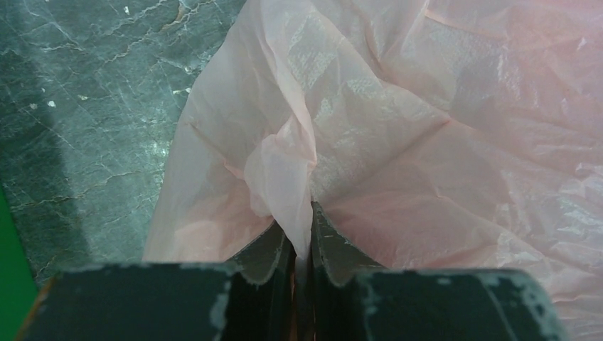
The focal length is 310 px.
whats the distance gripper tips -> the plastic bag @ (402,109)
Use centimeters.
7.5 centimeters

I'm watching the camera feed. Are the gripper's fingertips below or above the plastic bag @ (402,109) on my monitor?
below

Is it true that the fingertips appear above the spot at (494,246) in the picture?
yes

